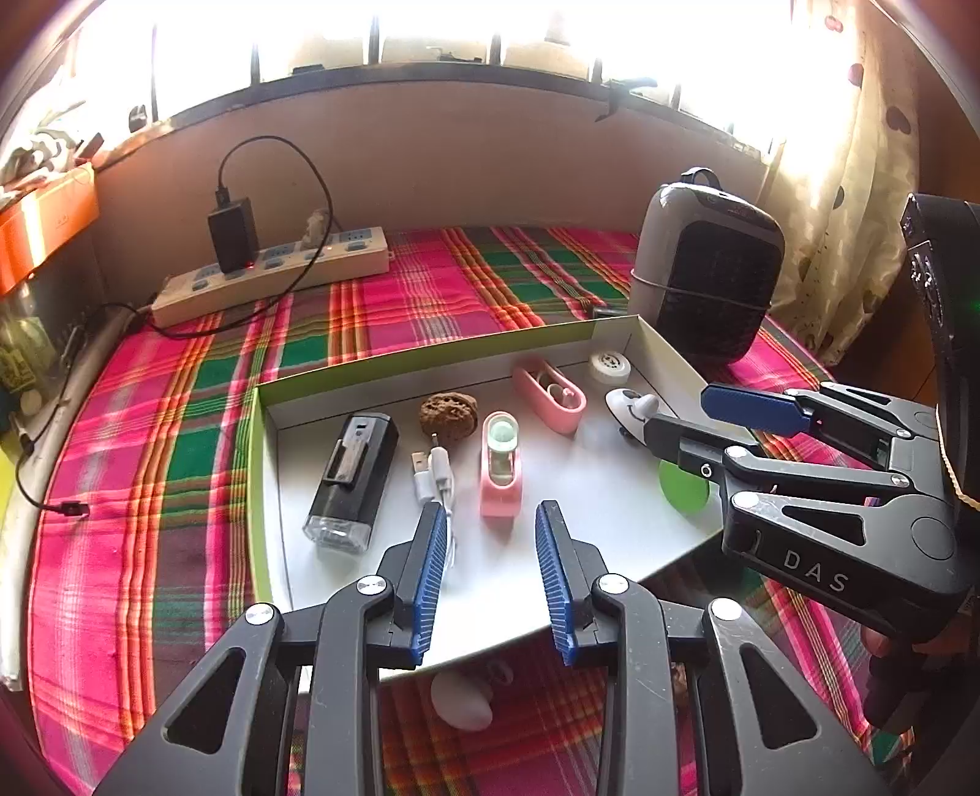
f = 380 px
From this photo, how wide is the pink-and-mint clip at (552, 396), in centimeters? It's about 2.6 centimeters across.
